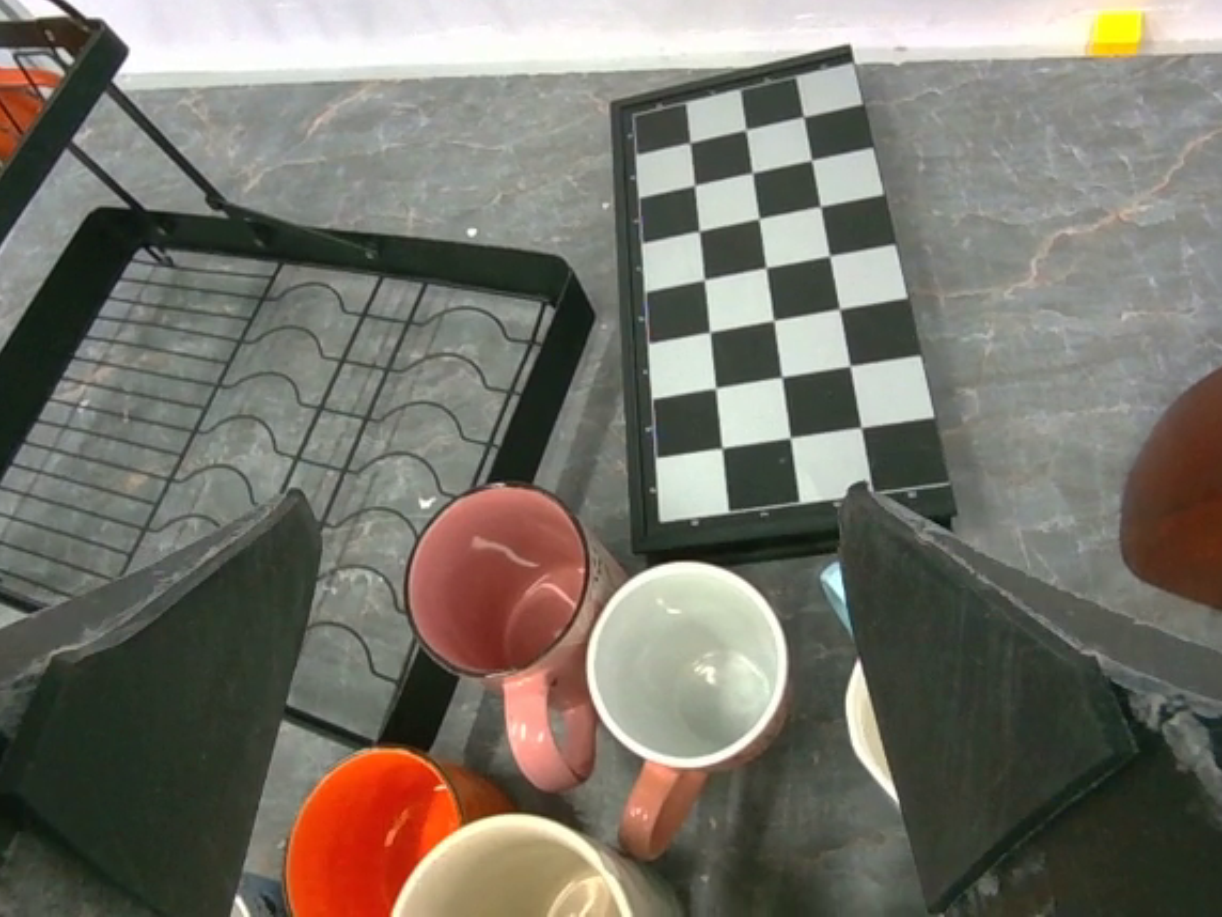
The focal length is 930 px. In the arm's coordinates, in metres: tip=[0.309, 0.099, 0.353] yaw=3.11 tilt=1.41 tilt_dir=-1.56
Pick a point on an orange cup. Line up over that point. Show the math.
Orange cup: at (392, 800)
Going straight down, the gripper lands at: (793, 785)
Gap right in the picture ≈ -0.182 m
Gap up in the picture ≈ -0.005 m
Picture right, in the arm's axes = (cos(yaw), sin(yaw)) = (cos(3.11), sin(3.11)) = (-1.000, 0.032)
Picture up, in the arm's axes = (-sin(yaw), cos(yaw)) = (-0.032, -1.000)
Move = gap right * picture right + gap up * picture up = -0.182 * (-1.000, 0.032) + (-0.005) * (-0.032, -1.000) = (0.182, -0.001) m
Goal = tip + move = (0.309, 0.099) + (0.182, -0.001) = (0.491, 0.098) m
Distance to move = sqrt(0.182^2 + (-0.001)^2) = 0.182 m
Lined up to begin with (within 0.02 m)? 0.182 >= 0.02, so no
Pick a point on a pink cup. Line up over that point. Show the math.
Pink cup: at (518, 576)
Going straight down, the gripper lands at: (793, 785)
Gap right in the picture ≈ -0.118 m
Gap up in the picture ≈ 0.095 m
Picture right, in the arm's axes = (cos(yaw), sin(yaw)) = (cos(3.11), sin(3.11)) = (-1.000, 0.032)
Picture up, in the arm's axes = (-sin(yaw), cos(yaw)) = (-0.032, -1.000)
Move = gap right * picture right + gap up * picture up = -0.118 * (-1.000, 0.032) + 0.095 * (-0.032, -1.000) = (0.115, -0.099) m
Goal = tip + move = (0.309, 0.099) + (0.115, -0.099) = (0.424, 0.000) m
Distance to move = sqrt(0.115^2 + (-0.099)^2) = 0.152 m
Lined up to begin with (within 0.02 m)? 0.152 >= 0.02, so no
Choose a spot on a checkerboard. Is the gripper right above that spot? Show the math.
Checkerboard: at (780, 409)
Going straight down, the gripper lands at: (793, 785)
Gap right in the picture ≈ 0.017 m
Gap up in the picture ≈ 0.179 m
Picture right, in the arm's axes = (cos(yaw), sin(yaw)) = (cos(3.11), sin(3.11)) = (-1.000, 0.032)
Picture up, in the arm's axes = (-sin(yaw), cos(yaw)) = (-0.032, -1.000)
Move = gap right * picture right + gap up * picture up = 0.017 * (-1.000, 0.032) + 0.179 * (-0.032, -1.000) = (-0.023, -0.178) m
Goal = tip + move = (0.309, 0.099) + (-0.023, -0.178) = (0.286, -0.079) m
Distance to move = sqrt((-0.023)^2 + (-0.178)^2) = 0.179 m
Lined up (within 0.02 m)? 0.179 >= 0.02, so no
